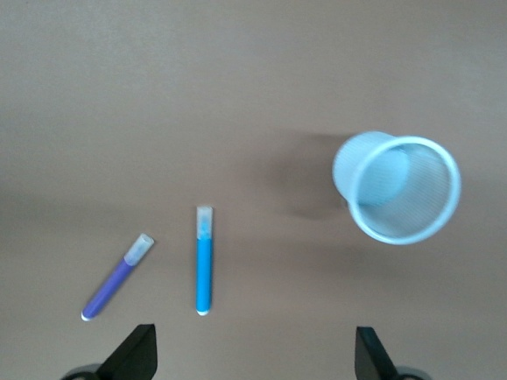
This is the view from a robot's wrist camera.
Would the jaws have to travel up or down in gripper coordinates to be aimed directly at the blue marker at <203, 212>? up
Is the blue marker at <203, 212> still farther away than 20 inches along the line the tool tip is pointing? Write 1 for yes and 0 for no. 0
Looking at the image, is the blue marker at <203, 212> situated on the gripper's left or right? left
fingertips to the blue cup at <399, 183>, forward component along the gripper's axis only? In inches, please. 8.2
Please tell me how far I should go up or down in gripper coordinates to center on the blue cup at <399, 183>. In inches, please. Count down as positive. -2.6
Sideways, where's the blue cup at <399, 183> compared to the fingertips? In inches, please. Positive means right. 5.5
